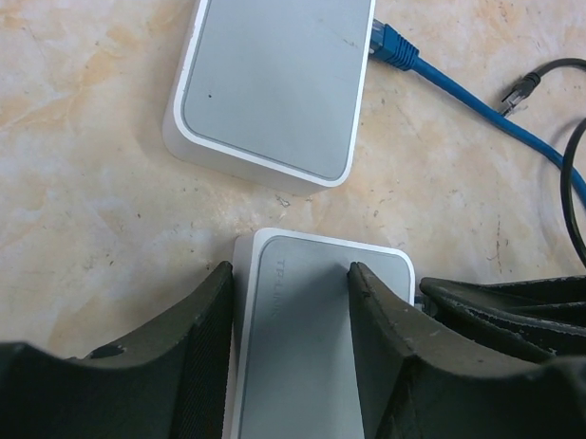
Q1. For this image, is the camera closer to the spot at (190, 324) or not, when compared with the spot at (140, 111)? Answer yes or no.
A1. yes

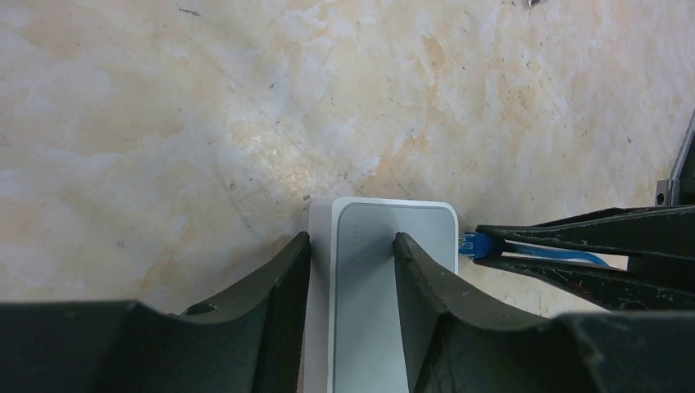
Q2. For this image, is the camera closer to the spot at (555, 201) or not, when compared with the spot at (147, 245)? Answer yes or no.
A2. no

